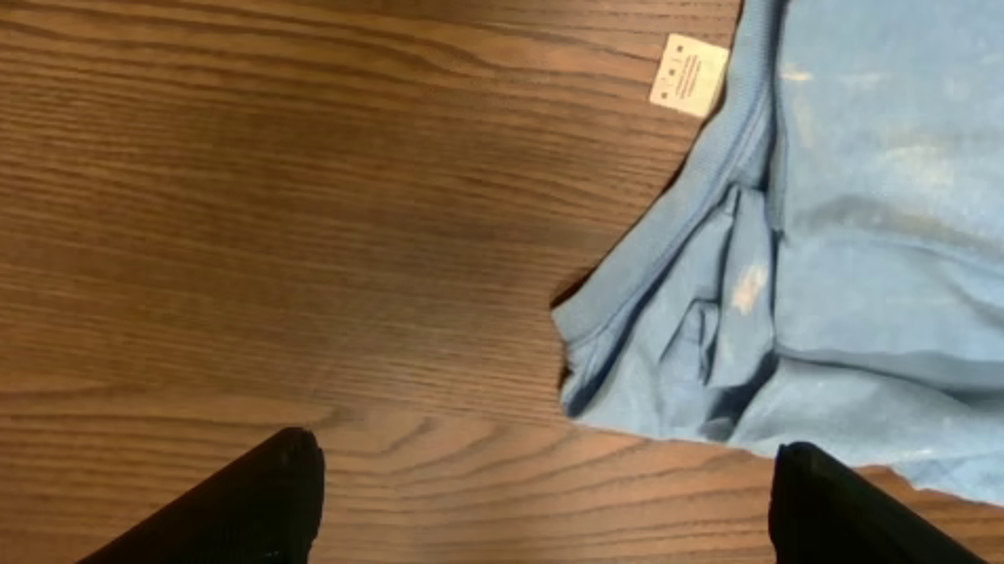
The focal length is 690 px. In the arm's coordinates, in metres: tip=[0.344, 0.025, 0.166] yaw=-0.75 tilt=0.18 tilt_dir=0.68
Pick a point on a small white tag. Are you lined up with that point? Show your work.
Small white tag: pixel (691, 72)
Spot straight below the gripper: (539, 186)
Gap right in the image ≈ 0.056 m
Gap up in the image ≈ 0.044 m
Image right, in the arm's axes = (cos(yaw), sin(yaw)) = (cos(-0.75), sin(-0.75)) = (0.732, -0.682)
Image up, in the arm's axes = (-sin(yaw), cos(yaw)) = (0.682, 0.732)
Move = gap right × image right + gap up × image up = 0.056 × (0.732, -0.682) + 0.044 × (0.682, 0.732) = (0.071, -0.006) m
Goal = tip + move = (0.344, 0.025) + (0.071, -0.006) = (0.415, 0.019) m
Length of the move = √(0.071² + (-0.006)²) = 0.071 m
Lined up (within 0.02 m)? 0.071 ≥ 0.02, so no
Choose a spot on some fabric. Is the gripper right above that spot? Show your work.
Fabric: pixel (977, 200)
Spot straight below the gripper: (539, 186)
Gap right in the image ≈ 0.173 m
Gap up in the image ≈ -0.004 m
Image right, in the arm's axes = (cos(yaw), sin(yaw)) = (cos(-0.75), sin(-0.75)) = (0.732, -0.682)
Image up, in the arm's axes = (-sin(yaw), cos(yaw)) = (0.682, 0.732)
Move = gap right × image right + gap up × image up = 0.173 × (0.732, -0.682) + (-0.004) × (0.682, 0.732) = (0.124, -0.121) m
Goal = tip + move = (0.344, 0.025) + (0.124, -0.121) = (0.468, -0.096) m
Length of the move = √(0.124² + (-0.121)²) = 0.173 m
Lined up (within 0.02 m)? 0.173 ≥ 0.02, so no
